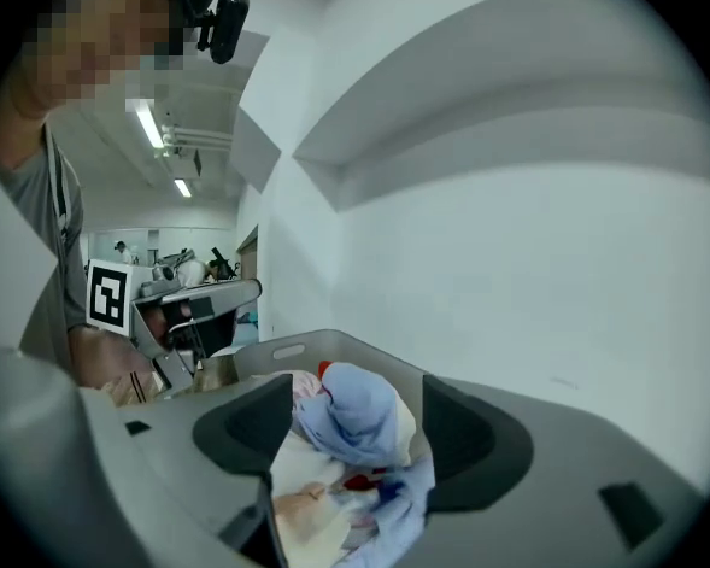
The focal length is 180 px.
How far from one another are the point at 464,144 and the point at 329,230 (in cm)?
41.7

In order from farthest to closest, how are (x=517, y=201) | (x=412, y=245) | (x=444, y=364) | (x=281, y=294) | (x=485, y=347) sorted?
(x=281, y=294) → (x=412, y=245) → (x=444, y=364) → (x=485, y=347) → (x=517, y=201)

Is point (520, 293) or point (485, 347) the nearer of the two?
point (520, 293)

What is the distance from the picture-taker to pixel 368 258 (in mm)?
449

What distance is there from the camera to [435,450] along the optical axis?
0.061 m

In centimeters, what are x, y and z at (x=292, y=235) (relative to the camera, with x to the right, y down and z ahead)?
(-17.5, -13.6, 49.0)

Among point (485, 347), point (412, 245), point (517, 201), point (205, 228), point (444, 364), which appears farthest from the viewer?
point (205, 228)

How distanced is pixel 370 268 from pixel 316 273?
186mm

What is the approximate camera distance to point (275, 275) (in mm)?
475

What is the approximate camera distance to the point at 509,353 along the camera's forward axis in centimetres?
20.6

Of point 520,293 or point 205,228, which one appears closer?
point 520,293

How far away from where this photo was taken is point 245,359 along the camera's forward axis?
1.001 ft

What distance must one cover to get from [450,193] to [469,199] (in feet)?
0.122

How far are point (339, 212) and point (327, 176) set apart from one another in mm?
122

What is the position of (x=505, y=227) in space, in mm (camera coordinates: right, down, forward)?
(214, -83, 212)

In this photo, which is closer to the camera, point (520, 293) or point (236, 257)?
point (520, 293)

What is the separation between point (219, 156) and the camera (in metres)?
2.325

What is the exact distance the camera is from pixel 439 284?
30.2cm

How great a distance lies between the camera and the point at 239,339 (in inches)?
34.53

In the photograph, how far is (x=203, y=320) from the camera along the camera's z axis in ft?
0.484

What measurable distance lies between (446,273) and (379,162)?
31.8 cm

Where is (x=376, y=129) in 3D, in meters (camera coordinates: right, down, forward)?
(0.048, -0.347, 0.341)

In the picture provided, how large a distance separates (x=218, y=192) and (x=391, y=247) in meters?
5.276
